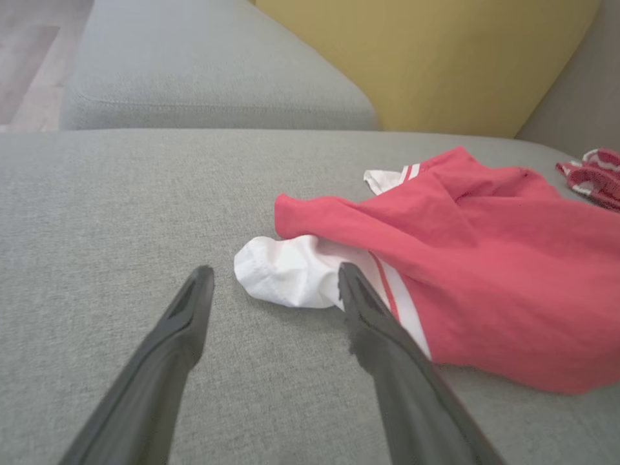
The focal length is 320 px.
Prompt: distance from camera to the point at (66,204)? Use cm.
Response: 20.1 cm.

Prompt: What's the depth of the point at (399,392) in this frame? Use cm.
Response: 6.8 cm.

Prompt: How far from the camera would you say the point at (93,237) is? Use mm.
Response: 185 mm.

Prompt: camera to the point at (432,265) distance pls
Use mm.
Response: 170 mm.

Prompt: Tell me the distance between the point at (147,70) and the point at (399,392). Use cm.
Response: 56.5 cm.

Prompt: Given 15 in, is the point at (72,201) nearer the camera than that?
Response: Yes.

